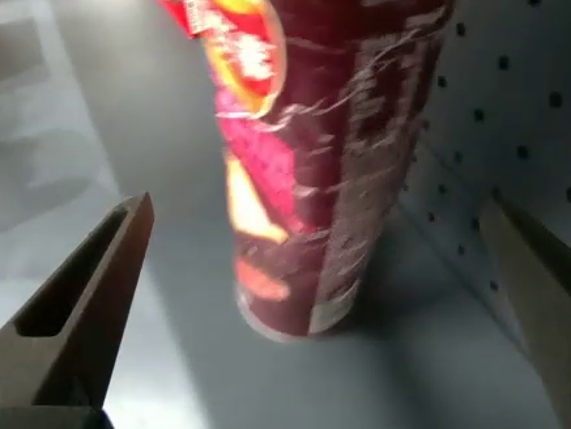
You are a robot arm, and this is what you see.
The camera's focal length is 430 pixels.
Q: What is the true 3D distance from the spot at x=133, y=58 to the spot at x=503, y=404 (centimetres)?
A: 37.7 centimetres
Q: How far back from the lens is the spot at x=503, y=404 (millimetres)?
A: Estimated at 218 millimetres.
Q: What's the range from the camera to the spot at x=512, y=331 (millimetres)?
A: The spot at x=512, y=331 sits about 234 millimetres away.
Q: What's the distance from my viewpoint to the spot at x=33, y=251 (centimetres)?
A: 27.1 centimetres, roughly.
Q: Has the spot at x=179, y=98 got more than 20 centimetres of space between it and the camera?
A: Yes.
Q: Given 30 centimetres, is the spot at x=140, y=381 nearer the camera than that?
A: Yes.
